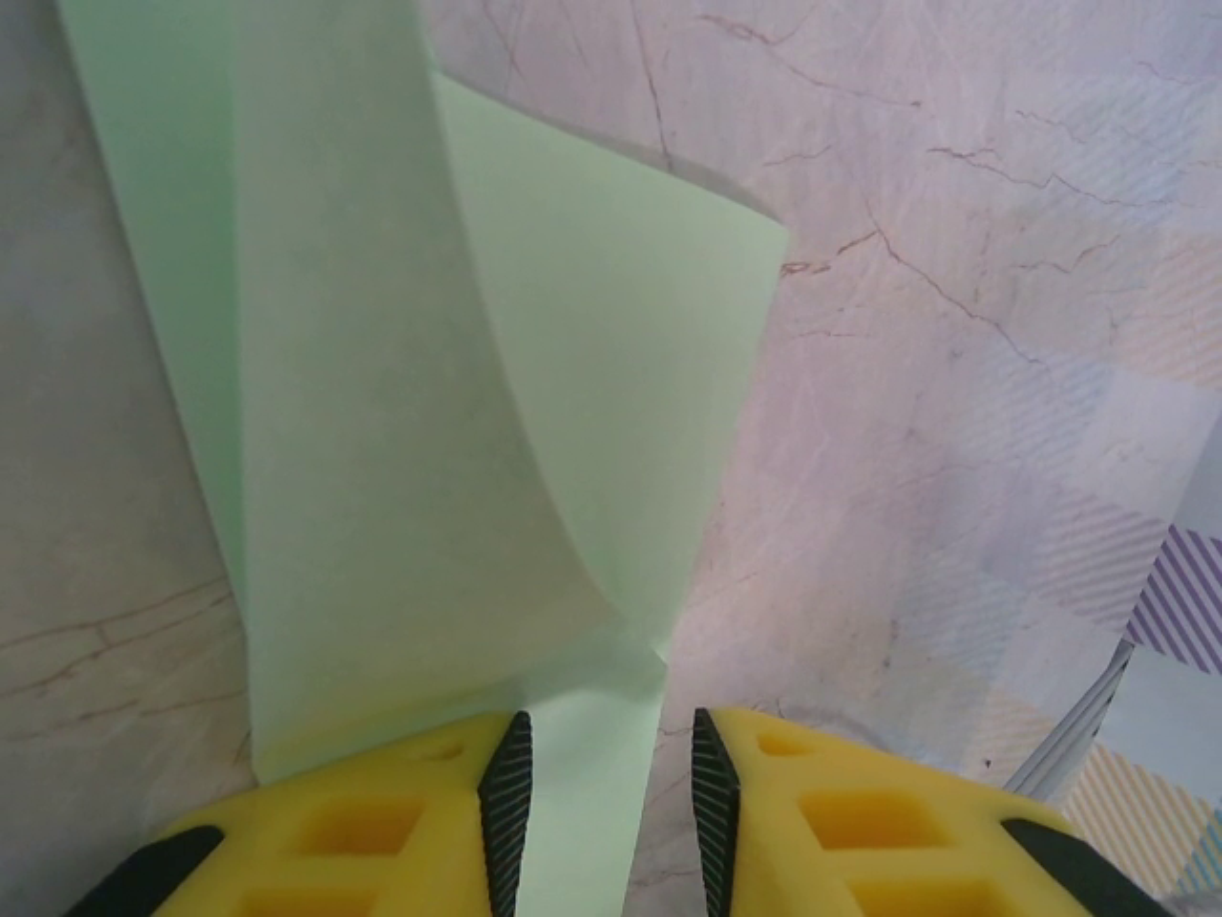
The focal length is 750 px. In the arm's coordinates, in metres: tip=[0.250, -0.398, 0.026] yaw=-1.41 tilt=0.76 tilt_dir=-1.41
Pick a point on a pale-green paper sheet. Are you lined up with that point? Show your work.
Pale-green paper sheet: at (455, 333)
Spot straight below the gripper: (558, 705)
Offset right in the image ≈ -0.011 m
Offset up in the image ≈ 0.052 m
Image right, in the arm's axes = (cos(yaw), sin(yaw)) = (cos(-1.41), sin(-1.41)) = (0.160, -0.987)
Image up, in the arm's axes = (-sin(yaw), cos(yaw)) = (0.987, 0.160)
Move = offset right × image right + offset up × image up = -0.011 × (0.160, -0.987) + 0.052 × (0.987, 0.160) = (0.050, 0.019) m
Goal = tip + move = (0.250, -0.398) + (0.050, 0.019) = (0.300, -0.379) m
Distance to move = √(0.050² + 0.019²) = 0.053 m
Lined up (within 0.02 m)? 0.053 ≥ 0.02, so no
